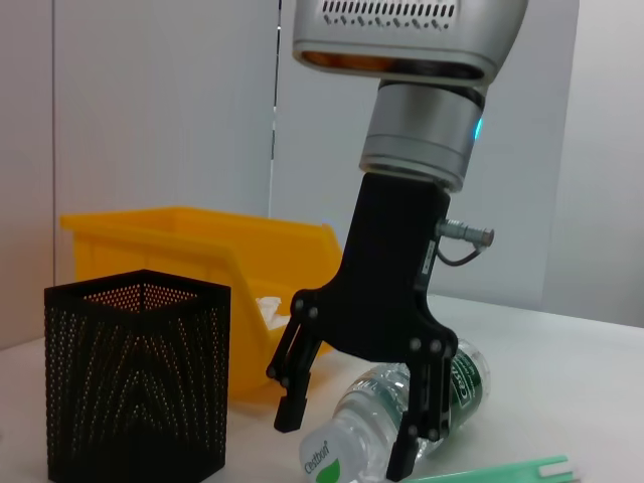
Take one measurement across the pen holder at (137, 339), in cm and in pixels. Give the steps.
Real span ~ 9.6 cm
Edge pixels: (46, 376), (227, 376)
Span in the image = 227 - 46 = 181 px
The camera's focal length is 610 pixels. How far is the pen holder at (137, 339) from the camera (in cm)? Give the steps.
Depth = focal length * real span / span in the image = 610 * 9.6 / 181 = 32.4 cm
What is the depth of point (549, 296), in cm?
234.3
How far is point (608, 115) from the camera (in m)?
2.20
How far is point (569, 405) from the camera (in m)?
0.49
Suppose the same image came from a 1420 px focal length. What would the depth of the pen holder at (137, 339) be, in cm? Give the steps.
Depth = focal length * real span / span in the image = 1420 * 9.6 / 181 = 75.3 cm
